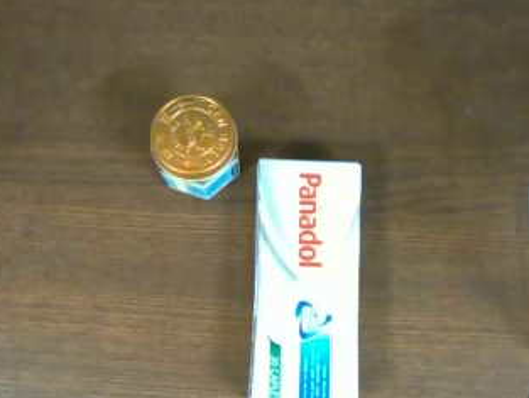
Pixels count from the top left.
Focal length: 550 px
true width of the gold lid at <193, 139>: 0.038 metres
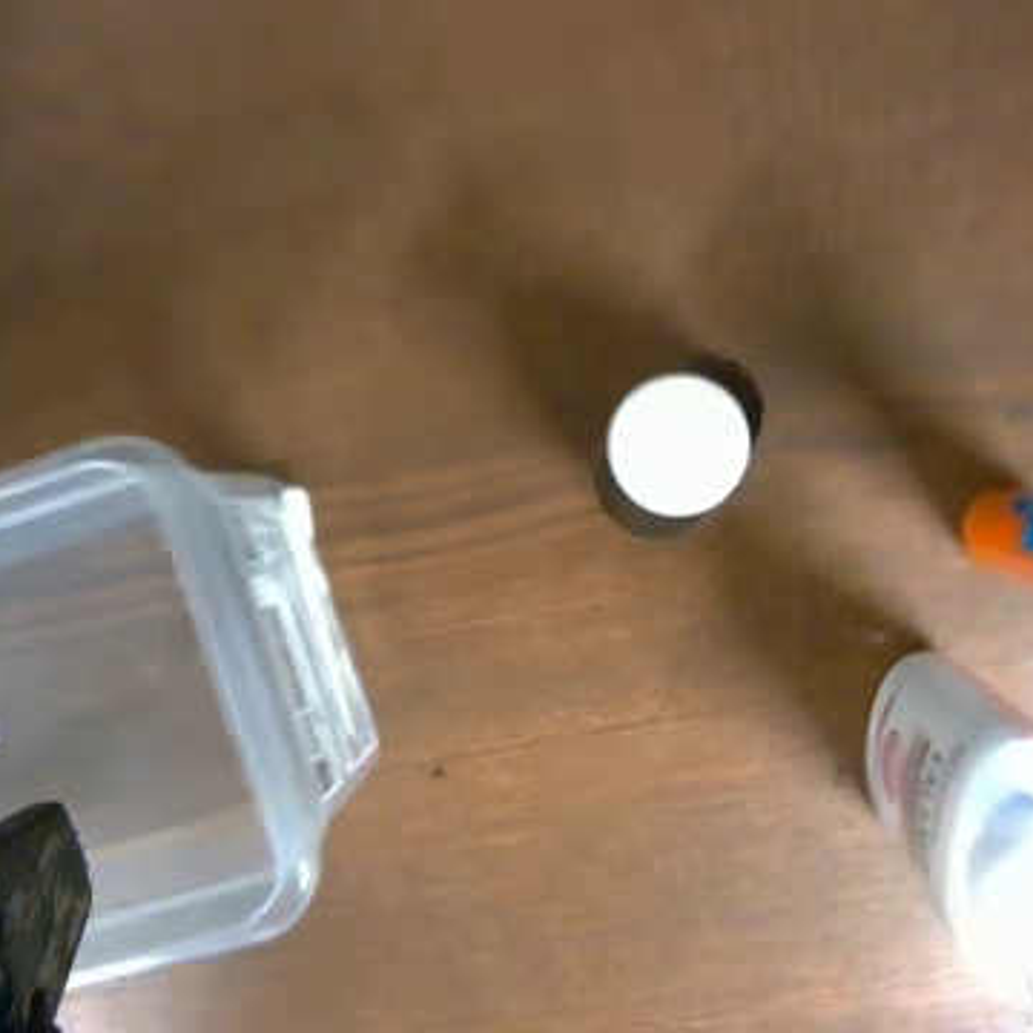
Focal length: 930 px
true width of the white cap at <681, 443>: 0.030 metres
